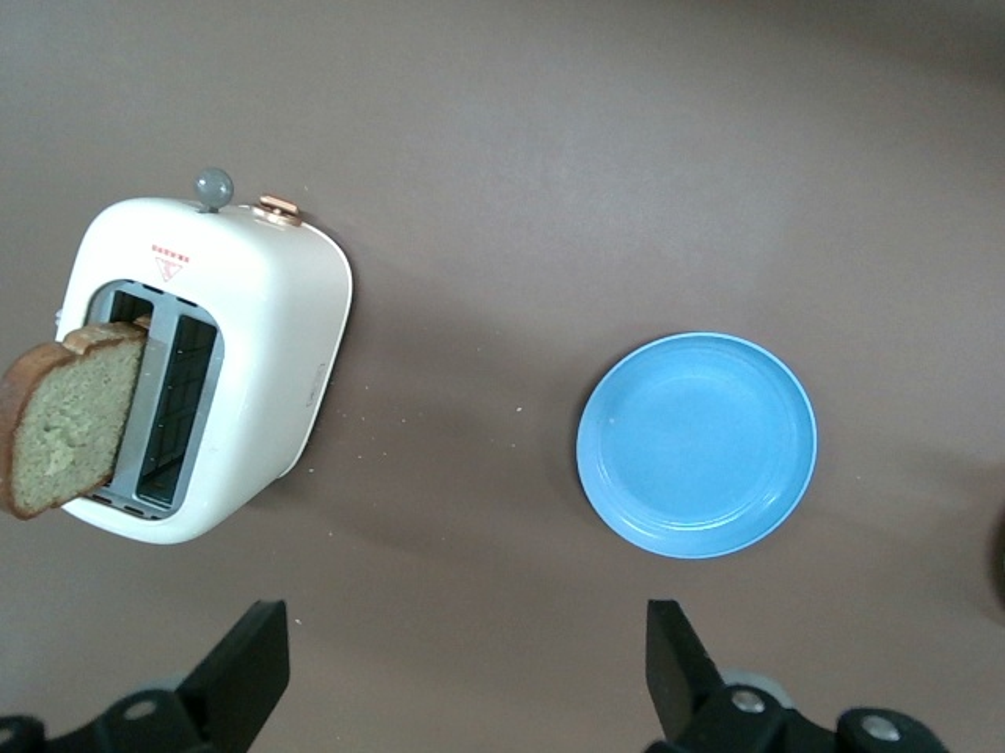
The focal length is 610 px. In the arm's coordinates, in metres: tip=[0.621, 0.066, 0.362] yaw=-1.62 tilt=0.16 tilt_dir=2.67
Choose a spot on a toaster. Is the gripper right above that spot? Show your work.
Toaster: pixel (239, 291)
Going straight down, the gripper lands at: (523, 354)
Gap right in the picture: about -0.164 m
Gap up in the picture: about 0.071 m
Picture right, in the arm's axes = (cos(yaw), sin(yaw)) = (cos(-1.62), sin(-1.62)) = (-0.049, -0.999)
Picture up, in the arm's axes = (-sin(yaw), cos(yaw)) = (0.999, -0.049)
Move = gap right * picture right + gap up * picture up = -0.164 * (-0.049, -0.999) + 0.071 * (0.999, -0.049) = (0.079, 0.160) m
New position = tip + move = (0.621, 0.066) + (0.079, 0.160) = (0.700, 0.226) m
Length of the move = sqrt(0.079^2 + 0.160^2) = 0.178 m
Lined up (within 0.02 m)? 0.178 >= 0.02, so no
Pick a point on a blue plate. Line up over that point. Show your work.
Blue plate: pixel (696, 447)
Going straight down, the gripper lands at: (523, 354)
Gap right in the picture: about 0.150 m
Gap up in the picture: about -0.082 m
Picture right, in the arm's axes = (cos(yaw), sin(yaw)) = (cos(-1.62), sin(-1.62)) = (-0.049, -0.999)
Picture up, in the arm's axes = (-sin(yaw), cos(yaw)) = (0.999, -0.049)
Move = gap right * picture right + gap up * picture up = 0.150 * (-0.049, -0.999) + (-0.082) * (0.999, -0.049) = (-0.089, -0.146) m
New position = tip + move = (0.621, 0.066) + (-0.089, -0.146) = (0.532, -0.080) m
Length of the move = sqrt((-0.089)^2 + (-0.146)^2) = 0.171 m
Lined up before moving (within 0.02 m)? 0.171 >= 0.02, so no
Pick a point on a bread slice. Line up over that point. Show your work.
Bread slice: pixel (68, 391)
Going straight down, the gripper lands at: (523, 354)
Gap right in the picture: about -0.242 m
Gap up in the picture: about 0.021 m (measured in the arm's xy plane; from this camera angle, the point appears below the landing spot)
Picture right, in the arm's axes = (cos(yaw), sin(yaw)) = (cos(-1.62), sin(-1.62)) = (-0.049, -0.999)
Picture up, in the arm's axes = (-sin(yaw), cos(yaw)) = (0.999, -0.049)
Move = gap right * picture right + gap up * picture up = -0.242 * (-0.049, -0.999) + 0.021 * (0.999, -0.049) = (0.033, 0.241) m
New position = tip + move = (0.621, 0.066) + (0.033, 0.241) = (0.654, 0.307) m
Length of the move = sqrt(0.033^2 + 0.241^2) = 0.243 m
Lined up before moving (within 0.02 m)? 0.243 >= 0.02, so no
